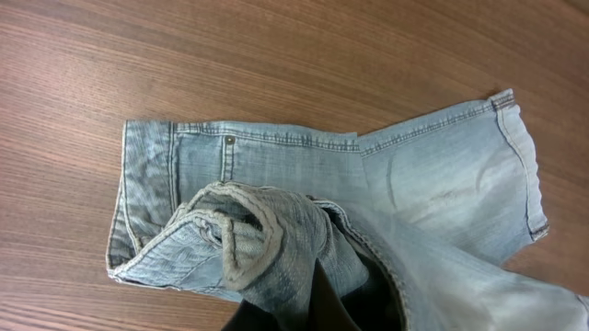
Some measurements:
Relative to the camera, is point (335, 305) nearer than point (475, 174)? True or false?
true

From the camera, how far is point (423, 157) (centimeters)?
~35.3 centimetres

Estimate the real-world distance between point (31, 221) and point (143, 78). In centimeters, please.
~15.9 centimetres

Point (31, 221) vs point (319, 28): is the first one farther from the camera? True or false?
false

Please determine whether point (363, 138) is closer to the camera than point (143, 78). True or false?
false

